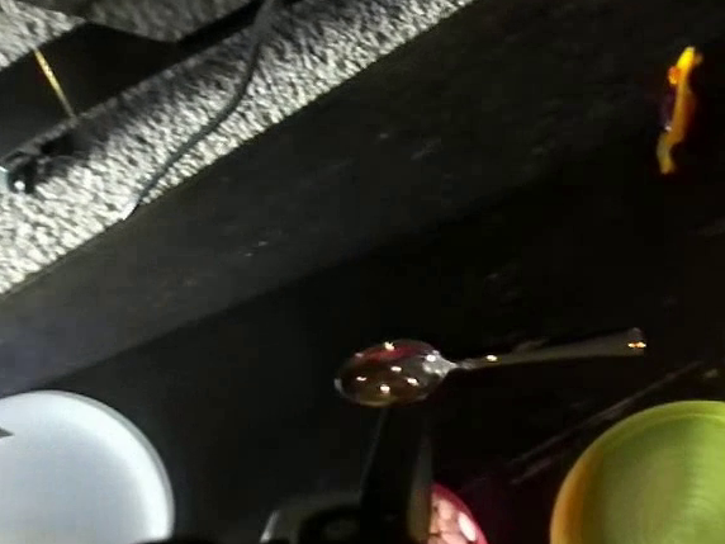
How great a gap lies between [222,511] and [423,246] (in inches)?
9.15

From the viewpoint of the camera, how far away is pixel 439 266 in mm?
598

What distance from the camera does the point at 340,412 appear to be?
626 millimetres

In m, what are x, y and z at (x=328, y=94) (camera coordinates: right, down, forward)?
(-0.019, -0.111, 0.603)

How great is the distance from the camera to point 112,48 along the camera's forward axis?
946mm

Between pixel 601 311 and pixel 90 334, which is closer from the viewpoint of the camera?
pixel 601 311

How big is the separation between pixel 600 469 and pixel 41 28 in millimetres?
810

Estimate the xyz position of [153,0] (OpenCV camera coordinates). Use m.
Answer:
(-0.156, -0.208, 0.765)

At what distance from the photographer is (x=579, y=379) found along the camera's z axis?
0.589 metres

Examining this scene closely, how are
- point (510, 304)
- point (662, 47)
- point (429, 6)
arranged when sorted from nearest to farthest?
point (662, 47) < point (510, 304) < point (429, 6)

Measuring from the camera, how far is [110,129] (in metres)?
1.097

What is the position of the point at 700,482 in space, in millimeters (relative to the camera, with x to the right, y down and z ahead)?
(224, 140, 587)

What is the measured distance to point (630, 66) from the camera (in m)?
0.555

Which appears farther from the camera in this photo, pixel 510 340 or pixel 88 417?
pixel 88 417

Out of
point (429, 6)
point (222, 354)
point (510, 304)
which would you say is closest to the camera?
point (510, 304)

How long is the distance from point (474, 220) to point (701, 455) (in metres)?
0.216

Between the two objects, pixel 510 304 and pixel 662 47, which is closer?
pixel 662 47

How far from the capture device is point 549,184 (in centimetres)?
57.5

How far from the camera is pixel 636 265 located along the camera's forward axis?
0.570 m

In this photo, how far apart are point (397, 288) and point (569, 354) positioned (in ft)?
0.392

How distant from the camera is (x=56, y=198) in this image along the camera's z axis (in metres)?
1.125

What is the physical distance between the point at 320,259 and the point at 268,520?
18.5 cm

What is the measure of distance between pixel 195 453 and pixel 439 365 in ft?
0.589
